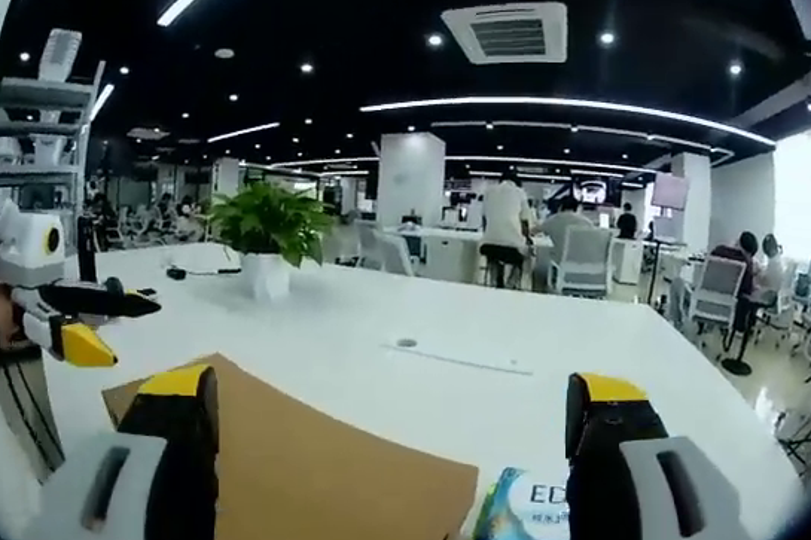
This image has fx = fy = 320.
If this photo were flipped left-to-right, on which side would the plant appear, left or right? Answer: Right
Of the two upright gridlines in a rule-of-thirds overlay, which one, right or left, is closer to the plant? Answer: Left
